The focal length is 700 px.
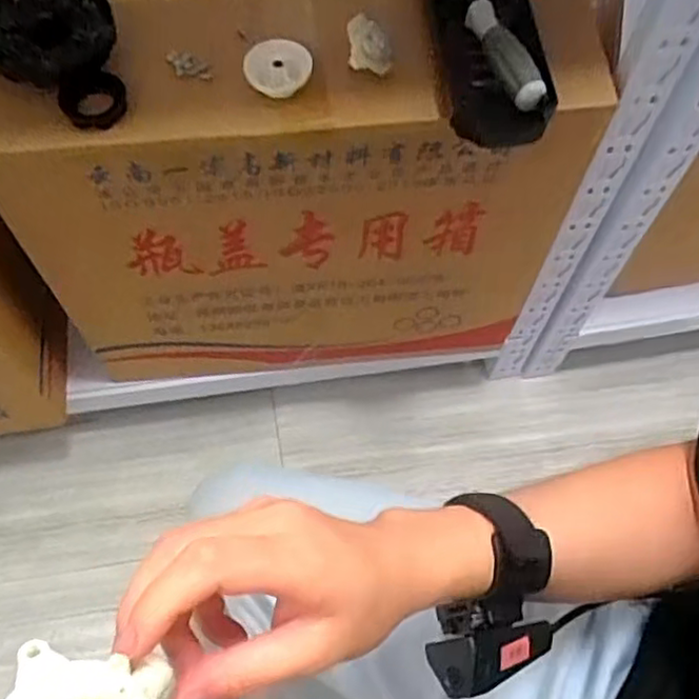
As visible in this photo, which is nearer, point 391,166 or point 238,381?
point 391,166

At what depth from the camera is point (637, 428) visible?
1.15 metres

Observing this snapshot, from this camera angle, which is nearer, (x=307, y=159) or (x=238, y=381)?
(x=307, y=159)

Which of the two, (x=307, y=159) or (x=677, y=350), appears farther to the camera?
(x=677, y=350)

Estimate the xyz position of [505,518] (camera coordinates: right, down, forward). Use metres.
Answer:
(0.080, 0.088, 0.354)

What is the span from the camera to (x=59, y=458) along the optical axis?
114.3 centimetres

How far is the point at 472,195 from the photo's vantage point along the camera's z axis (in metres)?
0.74

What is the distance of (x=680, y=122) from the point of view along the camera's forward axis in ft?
2.29

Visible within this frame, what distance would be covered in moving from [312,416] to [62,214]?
55.7 centimetres

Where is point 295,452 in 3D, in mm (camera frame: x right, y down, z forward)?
(-90, 172, 1138)

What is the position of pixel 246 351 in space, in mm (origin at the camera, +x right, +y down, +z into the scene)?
(-145, 6, 986)

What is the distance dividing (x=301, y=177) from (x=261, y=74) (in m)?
0.09

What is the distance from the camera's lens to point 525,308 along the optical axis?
981mm

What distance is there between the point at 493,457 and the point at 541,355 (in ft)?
0.58

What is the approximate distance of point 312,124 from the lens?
635 mm

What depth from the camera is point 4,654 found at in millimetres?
970

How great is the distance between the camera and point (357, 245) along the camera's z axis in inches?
31.52

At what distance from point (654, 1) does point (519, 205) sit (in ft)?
0.74

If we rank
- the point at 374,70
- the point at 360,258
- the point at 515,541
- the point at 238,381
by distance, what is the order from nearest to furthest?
1. the point at 515,541
2. the point at 374,70
3. the point at 360,258
4. the point at 238,381

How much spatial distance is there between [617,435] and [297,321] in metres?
0.57

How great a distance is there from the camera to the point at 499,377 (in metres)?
1.18

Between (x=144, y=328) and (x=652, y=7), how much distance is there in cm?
64.6

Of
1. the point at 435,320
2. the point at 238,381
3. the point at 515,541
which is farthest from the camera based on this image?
the point at 238,381
